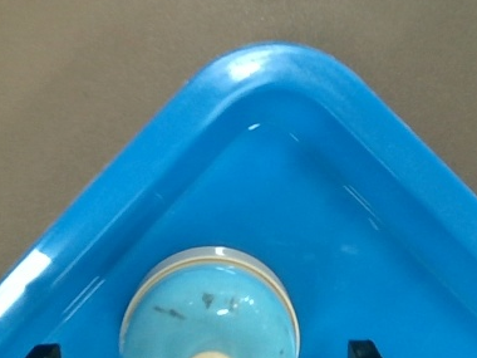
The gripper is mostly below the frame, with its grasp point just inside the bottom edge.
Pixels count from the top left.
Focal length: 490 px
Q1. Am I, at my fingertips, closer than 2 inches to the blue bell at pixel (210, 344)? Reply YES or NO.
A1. YES.

